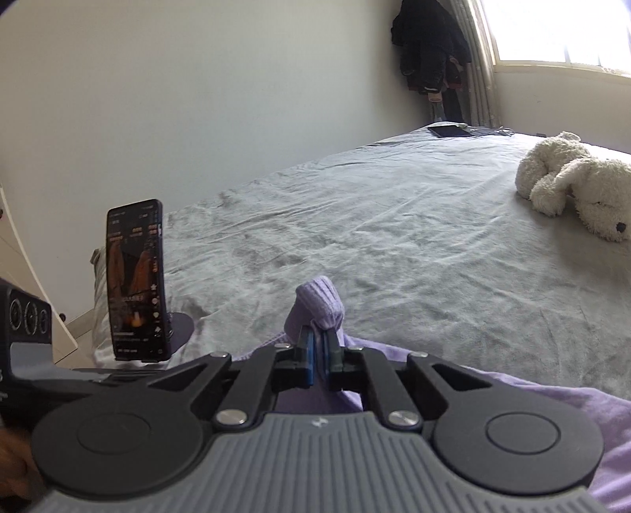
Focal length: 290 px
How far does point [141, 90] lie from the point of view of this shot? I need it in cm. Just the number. 102.9
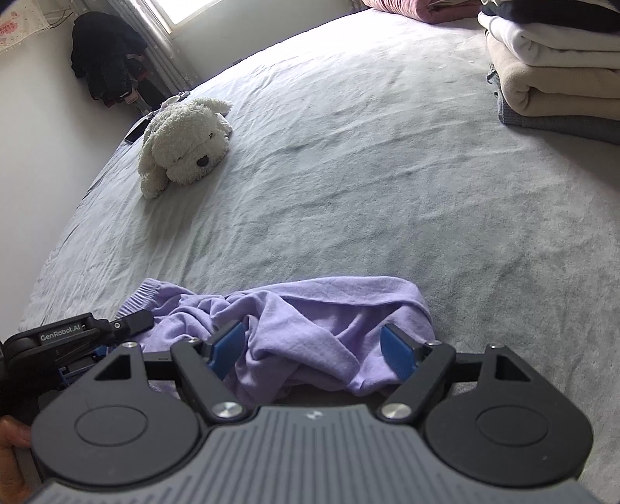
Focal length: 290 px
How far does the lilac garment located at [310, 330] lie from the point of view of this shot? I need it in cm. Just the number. 14.3
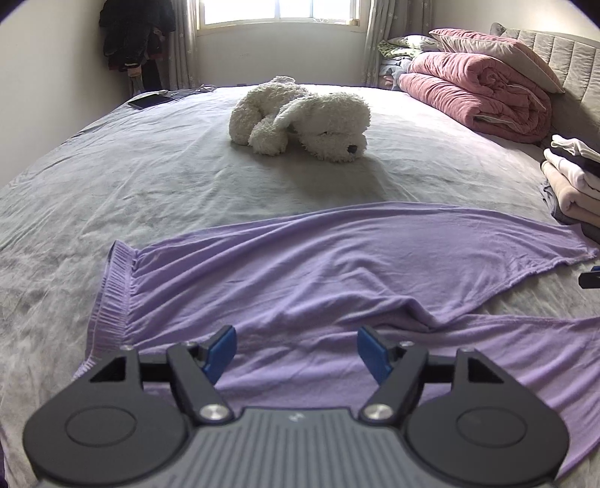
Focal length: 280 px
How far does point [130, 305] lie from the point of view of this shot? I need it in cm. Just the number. 19.6
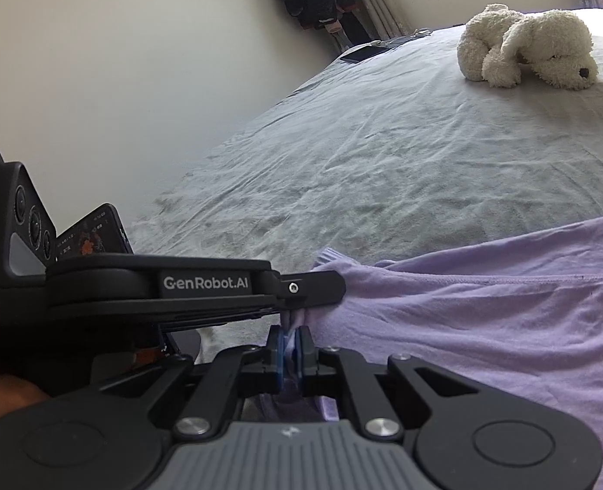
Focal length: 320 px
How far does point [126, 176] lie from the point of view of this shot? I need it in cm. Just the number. 127.1
